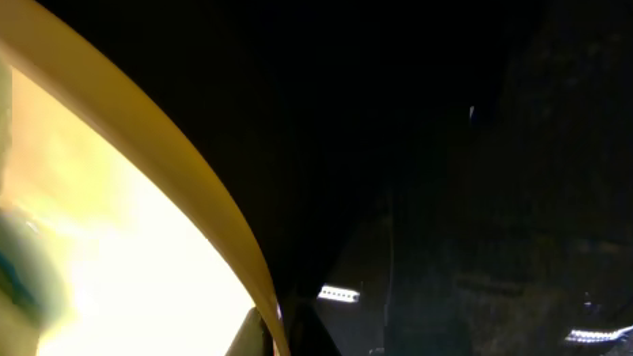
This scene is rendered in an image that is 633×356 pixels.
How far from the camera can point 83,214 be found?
0.094m

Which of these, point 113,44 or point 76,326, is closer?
point 113,44

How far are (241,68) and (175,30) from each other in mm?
12

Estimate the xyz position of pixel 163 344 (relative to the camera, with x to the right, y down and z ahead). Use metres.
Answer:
(-0.043, 0.046, 0.118)

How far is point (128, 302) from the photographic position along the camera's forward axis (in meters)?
0.110

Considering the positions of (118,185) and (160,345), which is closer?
(118,185)

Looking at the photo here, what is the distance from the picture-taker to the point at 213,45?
0.239 feet

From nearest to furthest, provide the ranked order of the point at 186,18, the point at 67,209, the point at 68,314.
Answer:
the point at 186,18
the point at 67,209
the point at 68,314

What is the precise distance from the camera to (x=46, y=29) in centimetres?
6.0

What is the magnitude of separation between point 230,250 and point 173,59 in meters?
0.035

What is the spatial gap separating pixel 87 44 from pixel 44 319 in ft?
0.300

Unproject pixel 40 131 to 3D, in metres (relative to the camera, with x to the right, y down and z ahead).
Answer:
(-0.054, -0.009, 0.081)

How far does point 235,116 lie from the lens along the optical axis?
0.080m

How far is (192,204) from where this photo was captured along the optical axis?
0.069 m

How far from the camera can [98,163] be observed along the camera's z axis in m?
0.084

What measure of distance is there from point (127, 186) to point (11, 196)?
0.102ft

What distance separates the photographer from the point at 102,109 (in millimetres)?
62

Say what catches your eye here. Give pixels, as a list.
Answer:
- pale yellow plate (129, 158)
- black tray (525, 302)
